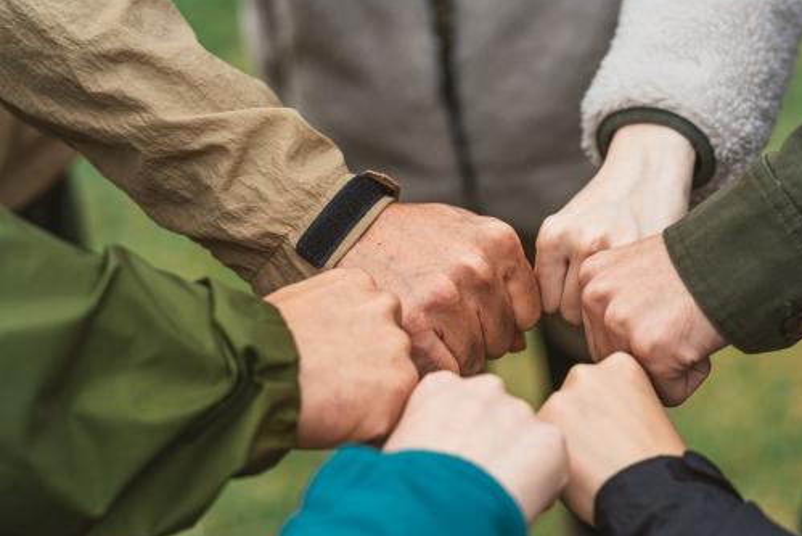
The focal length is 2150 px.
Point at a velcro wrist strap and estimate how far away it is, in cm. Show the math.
Pixel: (343, 216)
Opposite edges: (301, 256), (386, 176)
Span in pixels = √((386 - 301)² + (256 - 176)²) = 117 px
True span ≈ 7.5 cm
Distance = focal length · true span / span in pixels = 2150 · 7.5 / 117 = 137.8 cm
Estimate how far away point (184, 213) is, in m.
1.375
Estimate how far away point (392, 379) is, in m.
1.258
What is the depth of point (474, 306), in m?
1.378
